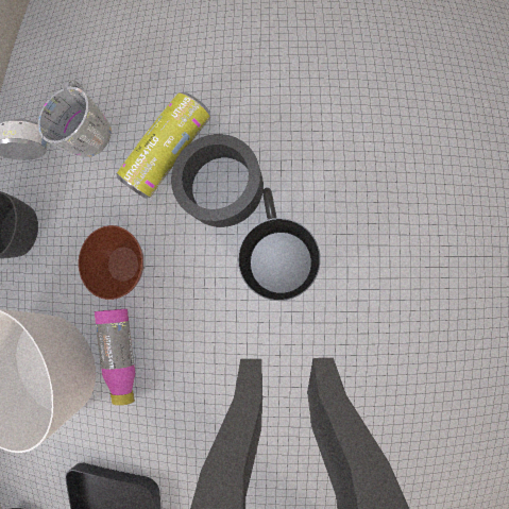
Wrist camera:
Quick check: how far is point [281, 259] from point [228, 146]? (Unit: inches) 5.7 in
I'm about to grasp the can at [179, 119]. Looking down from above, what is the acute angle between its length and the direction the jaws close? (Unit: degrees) 54°
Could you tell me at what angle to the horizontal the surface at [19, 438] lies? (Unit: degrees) 84°
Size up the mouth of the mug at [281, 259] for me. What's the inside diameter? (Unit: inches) 3.2 in
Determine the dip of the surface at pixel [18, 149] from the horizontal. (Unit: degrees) 90°
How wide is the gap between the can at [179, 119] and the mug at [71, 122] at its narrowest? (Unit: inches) 2.3 in
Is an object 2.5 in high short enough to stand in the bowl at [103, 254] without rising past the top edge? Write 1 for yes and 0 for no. 0
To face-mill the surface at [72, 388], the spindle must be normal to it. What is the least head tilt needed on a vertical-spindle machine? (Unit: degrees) 83°
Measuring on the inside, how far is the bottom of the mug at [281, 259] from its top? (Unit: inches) 2.5 in
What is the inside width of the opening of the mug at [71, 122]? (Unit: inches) 2.8 in
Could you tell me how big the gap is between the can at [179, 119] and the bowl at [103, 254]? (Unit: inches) 1.7 in
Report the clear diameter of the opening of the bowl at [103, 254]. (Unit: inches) 3.3 in
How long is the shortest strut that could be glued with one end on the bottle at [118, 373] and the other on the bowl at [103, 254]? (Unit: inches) 0.5 in
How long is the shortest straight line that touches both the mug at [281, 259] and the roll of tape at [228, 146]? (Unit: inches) 0.2 in
